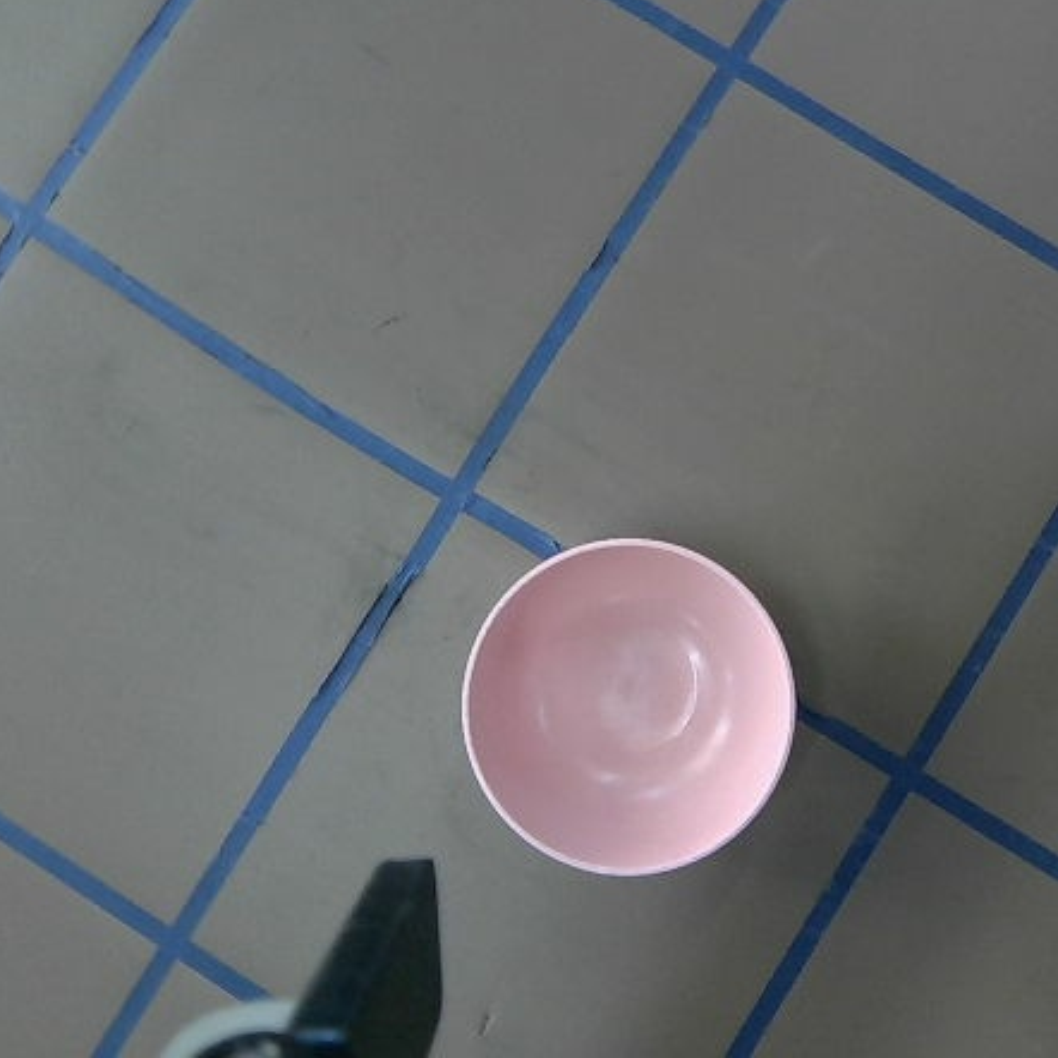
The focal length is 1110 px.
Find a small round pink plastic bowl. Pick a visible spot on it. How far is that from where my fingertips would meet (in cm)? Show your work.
Where the fingertips would meet: at (769, 884), depth ~ 16.0 cm
Small round pink plastic bowl: at (625, 676), depth ~ 49.8 cm
Ahead = object depth - fingertip depth = 49.8 - 16.0 = 33.8 cm
Right of the fingertips ~ -4.0 cm
Down from the fingertips ~ 2.9 cm
Distance = sqrt(ahead**2 + right**2 + down**2) = sqrt(33.8**2 + (-4.0)**2 + 2.9**2) = 34.2 cm
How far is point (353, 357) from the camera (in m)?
0.515
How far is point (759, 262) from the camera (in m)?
0.515
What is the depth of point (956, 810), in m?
0.497
